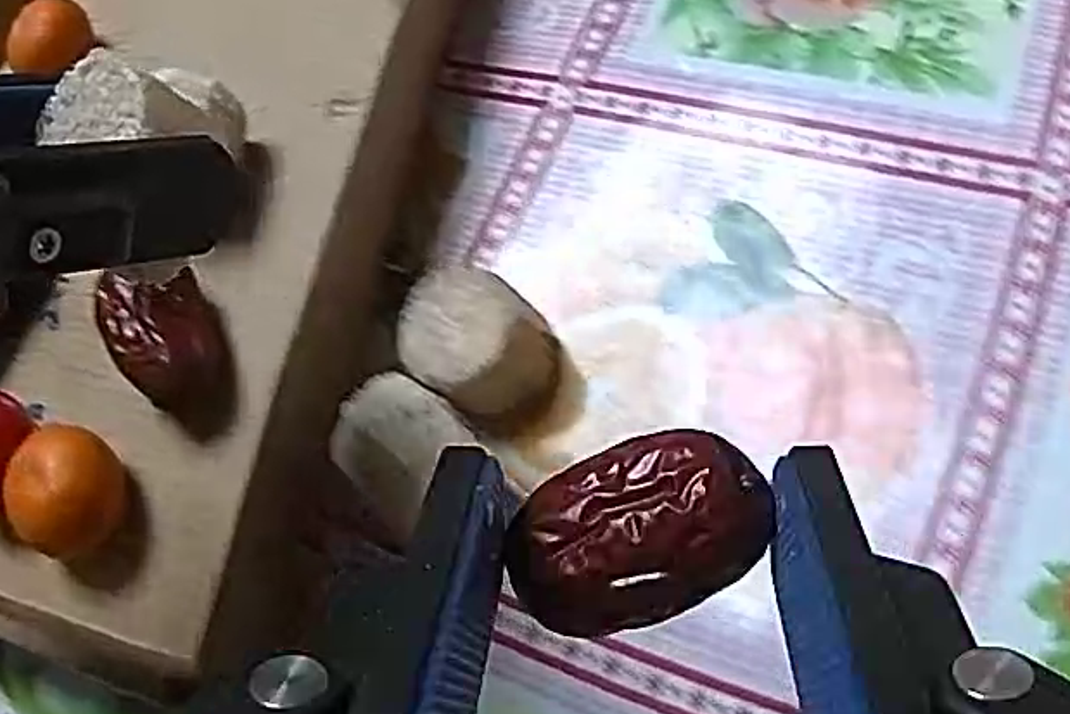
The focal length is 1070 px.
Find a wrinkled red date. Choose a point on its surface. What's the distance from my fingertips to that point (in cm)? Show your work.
Where the fingertips would meet: pixel (638, 496), depth: about 12.9 cm
Wrinkled red date: pixel (654, 524), depth: about 11.5 cm
Forward = object depth - fingertip depth = 11.5 - 12.9 = -1.4 cm
Right of the fingertips: about 0.2 cm
Down from the fingertips: about -0.1 cm
Straight-line distance = sqrt(forward^2 + right^2 + down^2) = sqrt((-1.4)^2 + 0.2^2 + (-0.1)^2) = 1.4 cm
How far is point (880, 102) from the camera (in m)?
0.241
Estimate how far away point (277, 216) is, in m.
0.274
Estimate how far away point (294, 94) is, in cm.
29.5
